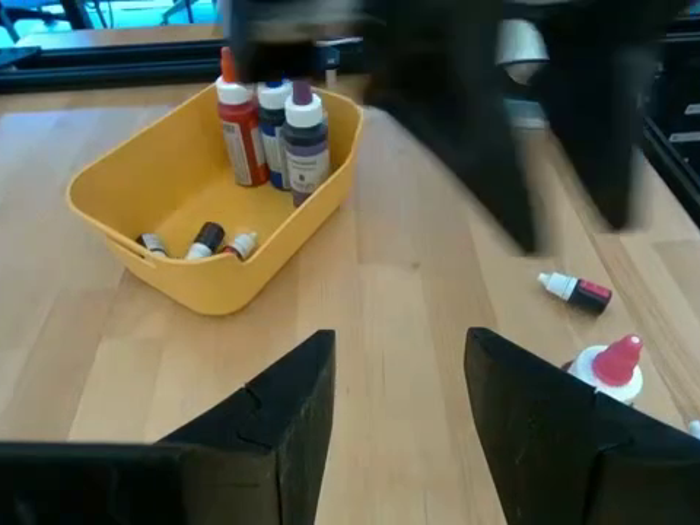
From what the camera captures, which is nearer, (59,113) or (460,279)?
(460,279)

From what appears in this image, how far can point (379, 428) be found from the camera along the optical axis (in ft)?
0.922

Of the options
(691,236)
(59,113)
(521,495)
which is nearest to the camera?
(521,495)

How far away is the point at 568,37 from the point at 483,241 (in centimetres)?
22.7

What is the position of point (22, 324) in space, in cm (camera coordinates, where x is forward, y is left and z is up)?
(33.9, 23.9, -4.5)

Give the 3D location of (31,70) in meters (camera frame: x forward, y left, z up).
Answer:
(0.567, 0.388, 0.234)

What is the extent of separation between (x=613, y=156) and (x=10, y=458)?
0.170m

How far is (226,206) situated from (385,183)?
0.144m

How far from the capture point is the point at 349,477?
0.262 meters

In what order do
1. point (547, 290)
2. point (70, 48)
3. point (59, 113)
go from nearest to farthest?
point (547, 290) → point (59, 113) → point (70, 48)

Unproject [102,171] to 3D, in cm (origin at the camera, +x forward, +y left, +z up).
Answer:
(34.2, 18.1, 6.7)

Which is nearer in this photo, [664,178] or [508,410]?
[508,410]

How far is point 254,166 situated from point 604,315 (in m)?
0.301

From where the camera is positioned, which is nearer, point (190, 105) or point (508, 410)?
point (508, 410)

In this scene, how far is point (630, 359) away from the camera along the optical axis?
0.191m

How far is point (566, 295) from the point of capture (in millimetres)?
335

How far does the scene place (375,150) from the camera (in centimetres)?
46.6

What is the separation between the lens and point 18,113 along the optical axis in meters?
0.532

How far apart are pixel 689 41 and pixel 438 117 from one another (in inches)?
22.82

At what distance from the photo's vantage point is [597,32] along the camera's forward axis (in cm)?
15.5

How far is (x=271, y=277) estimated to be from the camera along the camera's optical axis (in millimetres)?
362

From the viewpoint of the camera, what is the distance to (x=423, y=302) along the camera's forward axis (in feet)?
1.128

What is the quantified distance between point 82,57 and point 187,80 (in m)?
0.144
